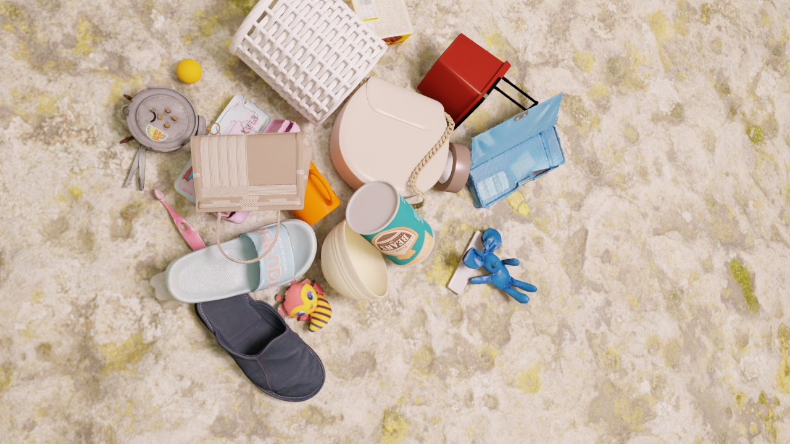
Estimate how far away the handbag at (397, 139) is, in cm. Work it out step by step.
Opposite edges: (334, 121), (447, 163)
True size parallel to the image plane ~ 21.8 cm
Size in pixels = sqrt((447 - 334)**2 + (163 - 121)**2) = 121 px
Focal length ~ 570 px
Depth = focal length * true size / size in pixels = 570 * 21.8 / 121 = 102.7 cm
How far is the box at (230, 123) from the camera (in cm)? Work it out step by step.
Opposite edges: (253, 103), (192, 202)
True size parallel to the image plane ~ 19.4 cm
Size in pixels = sqrt((253 - 192)**2 + (202 - 103)**2) = 116 px
Depth = focal length * true size / size in pixels = 570 * 19.4 / 116 = 95.3 cm
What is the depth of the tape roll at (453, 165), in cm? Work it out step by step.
Opposite edges: (463, 144), (447, 191)
True size parallel to the image plane ~ 9.4 cm
Size in pixels = sqrt((463 - 447)**2 + (191 - 144)**2) = 50 px
Depth = focal length * true size / size in pixels = 570 * 9.4 / 50 = 107.2 cm
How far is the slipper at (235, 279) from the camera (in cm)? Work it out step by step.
Opposite edges: (155, 295), (316, 241)
True size parallel to the image plane ~ 26.7 cm
Size in pixels = sqrt((316 - 155)**2 + (295 - 241)**2) = 170 px
Depth = focal length * true size / size in pixels = 570 * 26.7 / 170 = 89.5 cm
